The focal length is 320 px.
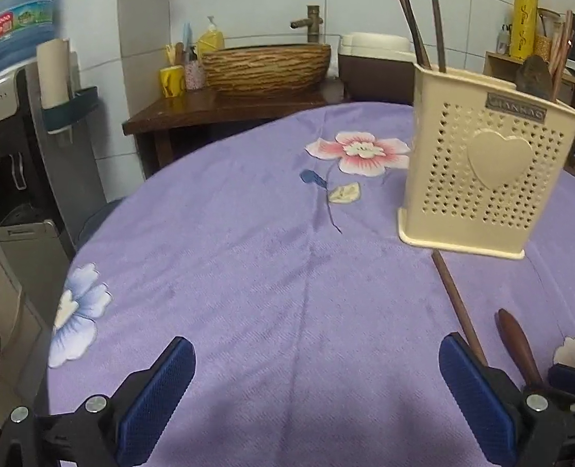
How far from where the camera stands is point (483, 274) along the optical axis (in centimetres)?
23.4

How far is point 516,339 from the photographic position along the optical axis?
16.7cm

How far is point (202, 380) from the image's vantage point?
0.175 m

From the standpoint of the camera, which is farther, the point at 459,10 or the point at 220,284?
the point at 459,10

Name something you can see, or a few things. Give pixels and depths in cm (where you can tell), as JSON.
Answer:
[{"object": "cream perforated utensil holder", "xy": [487, 171], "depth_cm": 20.9}, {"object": "water dispenser", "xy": [12, 150]}, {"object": "round table", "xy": [240, 274], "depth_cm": 24.9}, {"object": "basin", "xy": [265, 68], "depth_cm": 71.9}]

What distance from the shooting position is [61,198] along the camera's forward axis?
0.705 m

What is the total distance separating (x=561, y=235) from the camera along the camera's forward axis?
0.884 ft

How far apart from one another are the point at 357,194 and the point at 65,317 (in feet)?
1.045

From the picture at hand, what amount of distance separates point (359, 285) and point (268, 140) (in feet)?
1.053

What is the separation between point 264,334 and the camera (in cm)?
20.3

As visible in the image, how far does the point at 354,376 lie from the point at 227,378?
0.078 m

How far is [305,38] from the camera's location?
40.50 inches

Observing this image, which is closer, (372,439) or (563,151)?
(372,439)

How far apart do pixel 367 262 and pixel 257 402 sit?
144mm

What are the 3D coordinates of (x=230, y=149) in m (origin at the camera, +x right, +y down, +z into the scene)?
(-0.088, -0.128, 0.464)

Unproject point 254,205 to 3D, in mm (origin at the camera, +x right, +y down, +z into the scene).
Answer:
(-35, -30, 332)

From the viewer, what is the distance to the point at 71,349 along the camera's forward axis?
0.189 m

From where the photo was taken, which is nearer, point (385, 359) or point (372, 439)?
point (372, 439)
